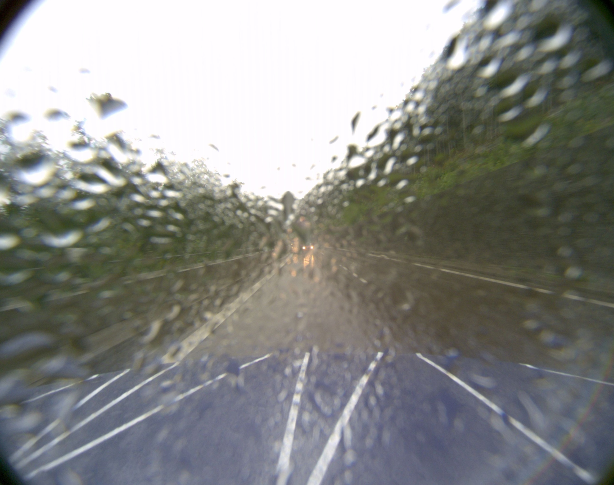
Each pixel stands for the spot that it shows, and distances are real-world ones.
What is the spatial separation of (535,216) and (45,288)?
20885 millimetres

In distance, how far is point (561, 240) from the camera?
267 inches

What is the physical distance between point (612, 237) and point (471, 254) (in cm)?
471

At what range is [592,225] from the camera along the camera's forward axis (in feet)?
20.2

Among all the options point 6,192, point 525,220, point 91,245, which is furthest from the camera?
point 6,192

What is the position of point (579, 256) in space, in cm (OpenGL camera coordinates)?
(796, -35, -634)

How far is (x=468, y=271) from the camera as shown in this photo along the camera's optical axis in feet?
32.0

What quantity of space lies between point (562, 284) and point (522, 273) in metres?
1.22

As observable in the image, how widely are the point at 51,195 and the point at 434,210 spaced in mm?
33889

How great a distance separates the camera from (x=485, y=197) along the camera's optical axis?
10542 mm

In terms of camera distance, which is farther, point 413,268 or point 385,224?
point 385,224

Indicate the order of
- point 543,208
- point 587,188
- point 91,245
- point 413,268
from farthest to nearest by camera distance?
1. point 413,268
2. point 91,245
3. point 543,208
4. point 587,188

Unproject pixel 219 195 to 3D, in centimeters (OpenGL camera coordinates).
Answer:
(-1869, 1043, -4553)

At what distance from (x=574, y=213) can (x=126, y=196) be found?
30366 mm

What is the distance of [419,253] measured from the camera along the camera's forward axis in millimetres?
15028

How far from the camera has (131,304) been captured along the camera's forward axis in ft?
13.9

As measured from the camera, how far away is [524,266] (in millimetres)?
7633

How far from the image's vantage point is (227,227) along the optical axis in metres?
23.0

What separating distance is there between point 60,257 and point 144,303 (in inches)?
297

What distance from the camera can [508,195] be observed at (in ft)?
30.3

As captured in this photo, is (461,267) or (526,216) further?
(461,267)

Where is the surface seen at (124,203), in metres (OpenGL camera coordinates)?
(-18.04, 4.11, -21.18)

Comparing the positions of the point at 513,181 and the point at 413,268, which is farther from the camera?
the point at 413,268
